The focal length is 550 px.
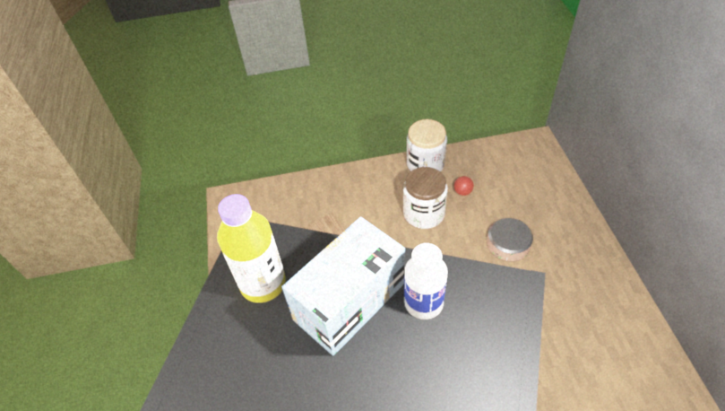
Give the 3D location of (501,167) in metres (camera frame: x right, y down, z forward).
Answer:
(0.306, -0.084, 1.200)

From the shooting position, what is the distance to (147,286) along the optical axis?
6.346ft

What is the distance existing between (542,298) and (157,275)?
5.385 feet

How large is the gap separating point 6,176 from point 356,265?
1463 mm

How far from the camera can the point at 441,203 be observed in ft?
3.465

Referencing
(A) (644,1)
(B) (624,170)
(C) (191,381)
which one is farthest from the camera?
(B) (624,170)

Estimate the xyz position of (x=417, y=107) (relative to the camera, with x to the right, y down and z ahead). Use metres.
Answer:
(0.246, -0.440, 2.443)

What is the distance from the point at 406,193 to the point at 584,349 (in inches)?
16.52

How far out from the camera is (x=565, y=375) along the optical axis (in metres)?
0.905

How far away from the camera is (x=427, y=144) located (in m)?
1.119

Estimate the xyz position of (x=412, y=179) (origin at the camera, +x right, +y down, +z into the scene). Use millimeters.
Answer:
(98, -51, 1058)

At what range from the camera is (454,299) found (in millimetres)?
633

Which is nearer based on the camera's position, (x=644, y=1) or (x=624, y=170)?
(x=644, y=1)

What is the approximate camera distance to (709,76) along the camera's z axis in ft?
2.453

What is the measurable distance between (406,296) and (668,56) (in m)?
0.569

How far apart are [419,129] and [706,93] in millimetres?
529

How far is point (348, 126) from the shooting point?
7.833ft

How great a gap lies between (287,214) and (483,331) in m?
0.632

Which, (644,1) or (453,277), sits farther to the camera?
(644,1)

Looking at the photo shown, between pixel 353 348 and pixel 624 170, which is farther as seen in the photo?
pixel 624 170

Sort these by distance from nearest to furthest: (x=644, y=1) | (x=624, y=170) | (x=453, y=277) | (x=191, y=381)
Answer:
(x=191, y=381) → (x=453, y=277) → (x=644, y=1) → (x=624, y=170)

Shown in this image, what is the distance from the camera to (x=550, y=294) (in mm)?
999

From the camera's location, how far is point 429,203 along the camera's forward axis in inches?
40.99
